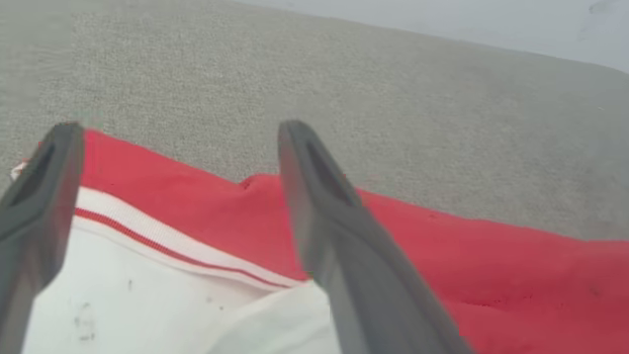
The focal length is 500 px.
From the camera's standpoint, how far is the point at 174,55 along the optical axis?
339 mm

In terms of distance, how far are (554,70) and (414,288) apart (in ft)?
1.825

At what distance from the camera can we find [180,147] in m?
0.274

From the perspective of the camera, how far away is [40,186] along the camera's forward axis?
0.077 meters

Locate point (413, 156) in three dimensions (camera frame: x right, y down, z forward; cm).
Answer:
(6.3, -1.5, 34.9)

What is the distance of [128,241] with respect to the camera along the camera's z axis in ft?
0.679

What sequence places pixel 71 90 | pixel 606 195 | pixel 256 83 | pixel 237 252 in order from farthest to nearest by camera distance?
pixel 606 195, pixel 256 83, pixel 71 90, pixel 237 252

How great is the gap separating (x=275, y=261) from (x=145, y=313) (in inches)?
2.40

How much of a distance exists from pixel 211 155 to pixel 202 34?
0.140 meters

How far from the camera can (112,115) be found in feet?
0.890

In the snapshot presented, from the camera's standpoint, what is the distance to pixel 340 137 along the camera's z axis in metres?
0.334

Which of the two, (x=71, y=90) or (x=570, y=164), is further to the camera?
(x=570, y=164)

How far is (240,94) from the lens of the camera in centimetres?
32.9

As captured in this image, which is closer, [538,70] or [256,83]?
[256,83]

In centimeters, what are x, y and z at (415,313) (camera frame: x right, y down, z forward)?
(1.2, 1.7, 7.2)

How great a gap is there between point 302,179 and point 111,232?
0.475ft

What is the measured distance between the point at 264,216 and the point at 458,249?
3.83 inches

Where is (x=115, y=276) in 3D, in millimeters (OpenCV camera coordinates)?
(-80, 41, 198)

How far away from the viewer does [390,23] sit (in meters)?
0.723

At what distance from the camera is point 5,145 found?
0.229m

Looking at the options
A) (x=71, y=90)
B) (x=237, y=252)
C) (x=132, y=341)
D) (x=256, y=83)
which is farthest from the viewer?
(x=256, y=83)

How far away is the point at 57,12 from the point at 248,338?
0.288 meters

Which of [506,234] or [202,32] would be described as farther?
[202,32]
